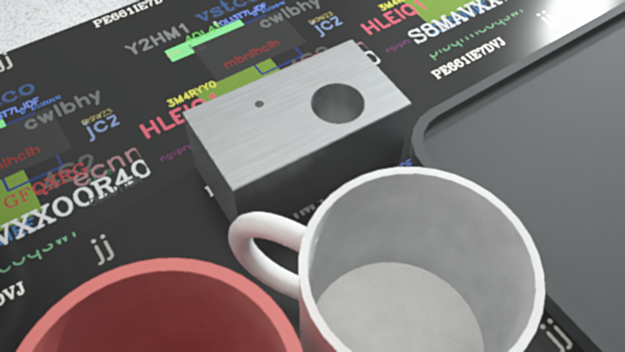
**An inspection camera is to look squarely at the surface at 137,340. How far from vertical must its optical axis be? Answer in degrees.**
about 86 deg

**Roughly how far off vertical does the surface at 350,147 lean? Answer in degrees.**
about 0 deg

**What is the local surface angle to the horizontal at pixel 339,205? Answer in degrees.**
about 90 deg

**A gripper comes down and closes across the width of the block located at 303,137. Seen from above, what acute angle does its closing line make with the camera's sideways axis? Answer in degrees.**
about 58 deg

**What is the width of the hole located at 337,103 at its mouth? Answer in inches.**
about 1 inch

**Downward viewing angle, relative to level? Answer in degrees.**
about 55 deg

